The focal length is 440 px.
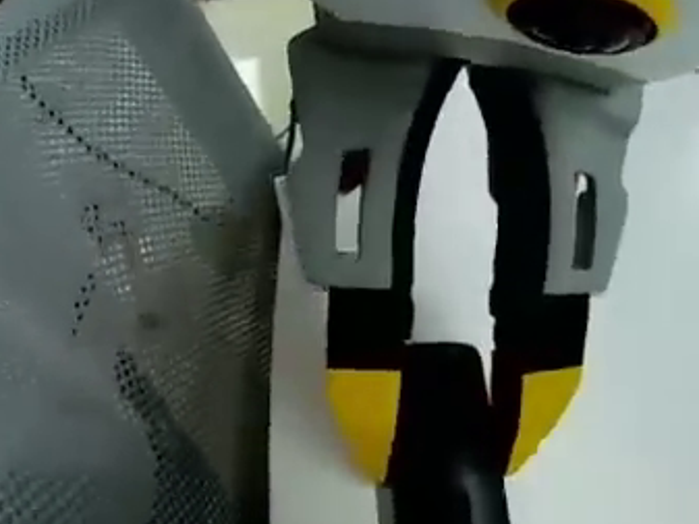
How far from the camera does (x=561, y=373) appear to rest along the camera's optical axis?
12.0 centimetres

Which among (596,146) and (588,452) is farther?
(588,452)

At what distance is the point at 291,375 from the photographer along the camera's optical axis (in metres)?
0.17

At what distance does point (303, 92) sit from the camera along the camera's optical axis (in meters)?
0.10

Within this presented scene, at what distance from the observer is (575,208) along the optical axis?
0.11 metres

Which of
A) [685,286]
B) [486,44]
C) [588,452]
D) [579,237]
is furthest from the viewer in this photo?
[685,286]

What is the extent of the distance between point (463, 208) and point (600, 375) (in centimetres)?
11.5

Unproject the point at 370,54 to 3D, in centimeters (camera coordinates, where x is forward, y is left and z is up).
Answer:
(9.8, -0.3, 5.1)

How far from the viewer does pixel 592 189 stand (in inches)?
4.42

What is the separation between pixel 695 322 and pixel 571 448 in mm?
125

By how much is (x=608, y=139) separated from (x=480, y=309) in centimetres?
10.3

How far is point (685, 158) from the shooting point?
324 millimetres

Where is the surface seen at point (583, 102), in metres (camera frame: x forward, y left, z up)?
(0.102, -0.061, 0.047)

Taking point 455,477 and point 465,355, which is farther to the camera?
point 465,355

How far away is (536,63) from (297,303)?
13.5 centimetres

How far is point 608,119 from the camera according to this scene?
103 millimetres

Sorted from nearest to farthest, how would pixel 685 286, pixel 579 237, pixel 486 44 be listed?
pixel 486 44, pixel 579 237, pixel 685 286

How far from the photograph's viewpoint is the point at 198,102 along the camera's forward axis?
8.11 inches

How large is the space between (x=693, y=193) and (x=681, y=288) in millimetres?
139

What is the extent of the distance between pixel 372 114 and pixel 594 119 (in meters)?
0.06

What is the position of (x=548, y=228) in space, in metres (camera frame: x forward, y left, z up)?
(0.113, -0.054, 0.011)

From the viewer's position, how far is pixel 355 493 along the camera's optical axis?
135 millimetres
